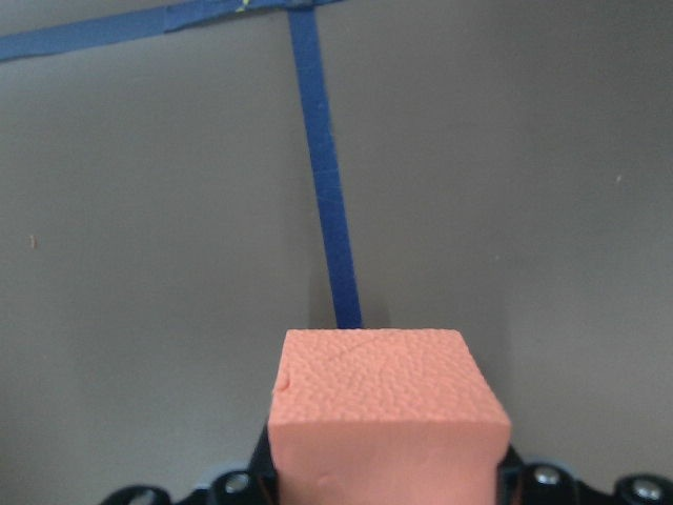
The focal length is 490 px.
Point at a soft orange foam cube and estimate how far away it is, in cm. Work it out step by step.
Position in the image: (389, 416)
Edges: (270, 417), (507, 417)
Apparent size = 507 - 270 = 237 px
Physical size ~ 5.7 cm
Depth = focal length * physical size / apparent size = 490 * 5.7 / 237 = 11.8 cm
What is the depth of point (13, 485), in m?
0.200
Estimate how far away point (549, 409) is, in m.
0.193
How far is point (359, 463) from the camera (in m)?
0.116
